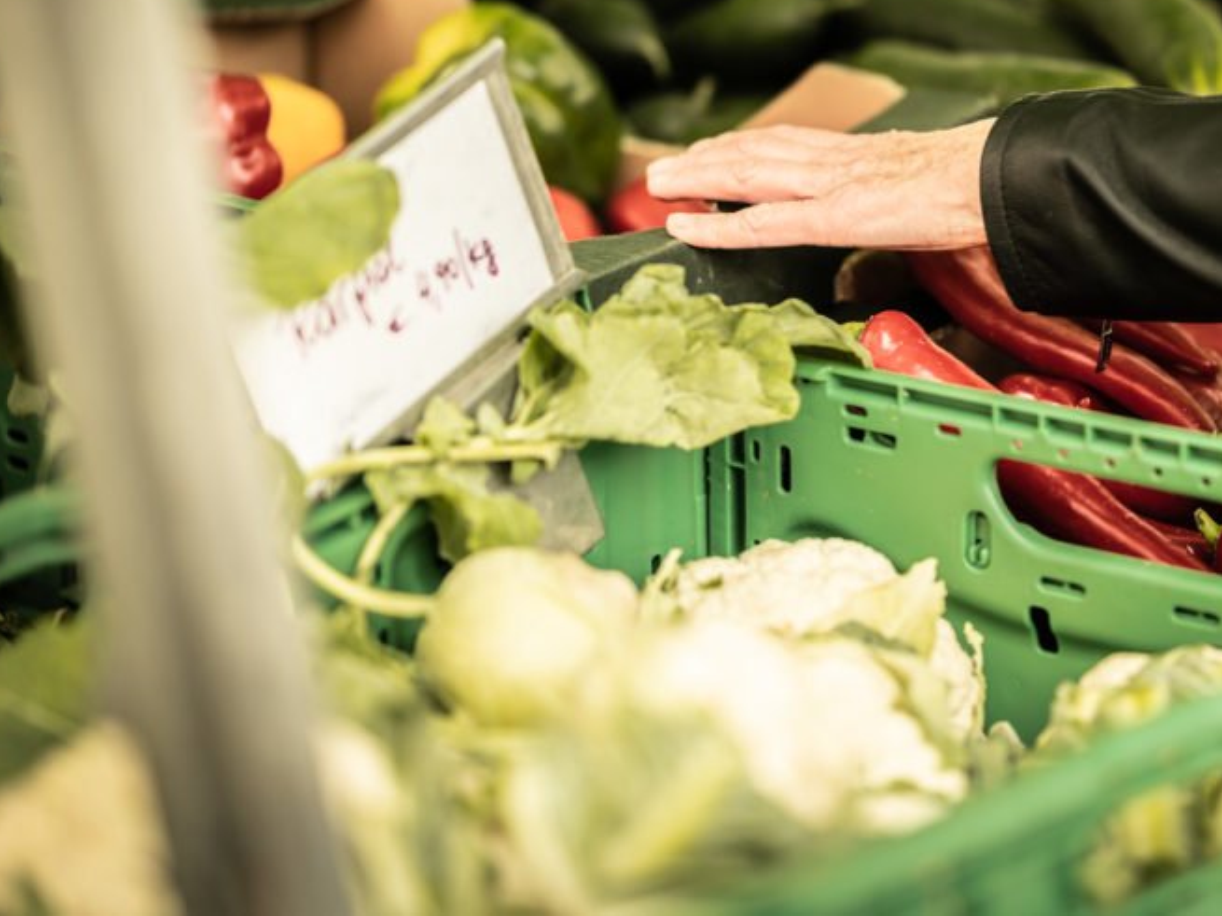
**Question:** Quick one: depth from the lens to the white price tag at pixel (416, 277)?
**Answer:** about 1.40 m

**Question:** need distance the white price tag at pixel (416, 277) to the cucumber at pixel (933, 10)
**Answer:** about 0.71 m

